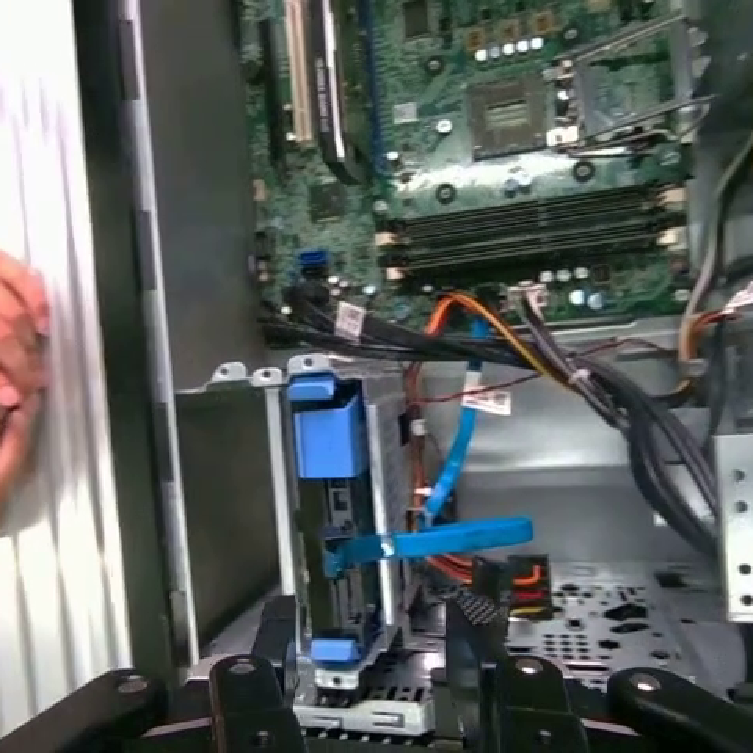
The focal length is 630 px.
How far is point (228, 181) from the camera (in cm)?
35.0
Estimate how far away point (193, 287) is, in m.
0.283
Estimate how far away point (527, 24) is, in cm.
34.2
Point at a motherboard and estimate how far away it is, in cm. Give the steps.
Position in the image: (485, 148)
Opposite edges: (253, 163), (689, 163)
Size in pixels = 689 - 253 = 436 px
Actual size: about 24.9 cm
Depth = focal length * actual size / size in pixels = 630 * 24.9 / 436 = 36.0 cm
